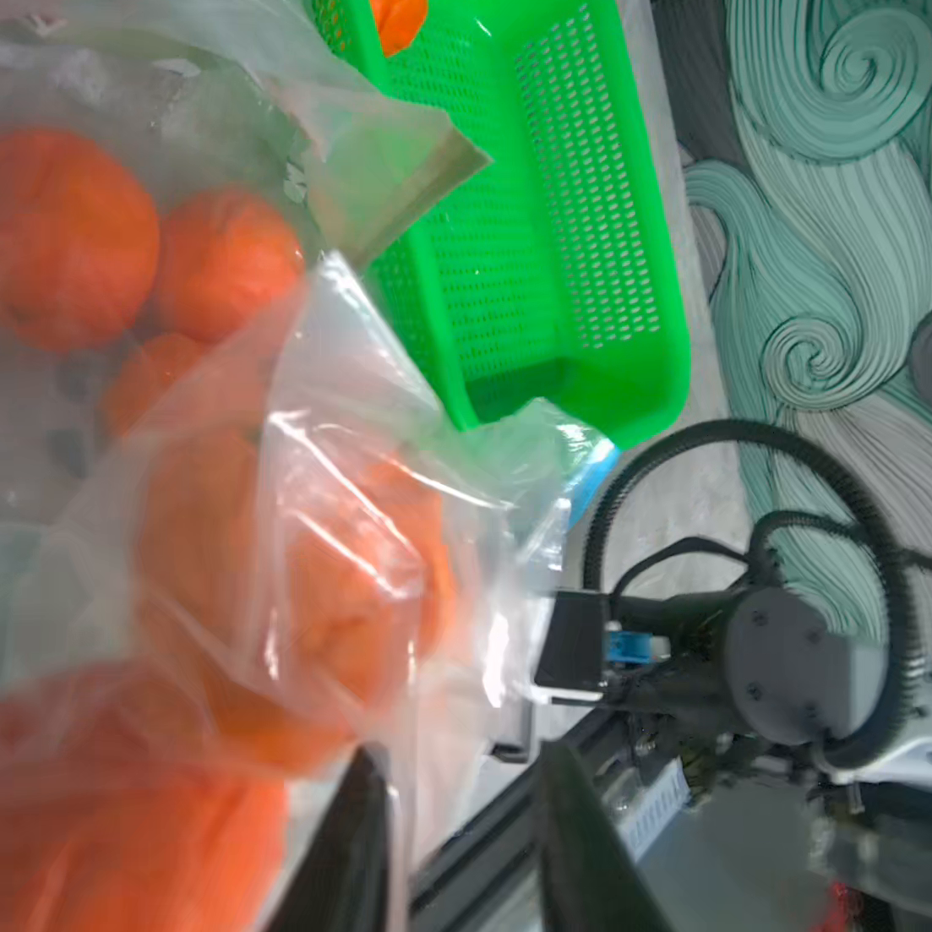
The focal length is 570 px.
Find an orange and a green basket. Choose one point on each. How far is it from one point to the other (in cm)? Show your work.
Orange: at (47, 213), depth ≈ 20.5 cm
Green basket: at (526, 291), depth ≈ 47.3 cm
Difference in the image plane ≈ 20.6 cm
Depth difference = 47.3 - 20.5 = 26.8 cm
Distance = sqrt(difference in the image plane^2 + depth difference^2) = sqrt(20.6^2 + 26.8^2) = 33.8 cm
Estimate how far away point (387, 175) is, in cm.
20.0
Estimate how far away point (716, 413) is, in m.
0.701
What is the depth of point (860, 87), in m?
0.629
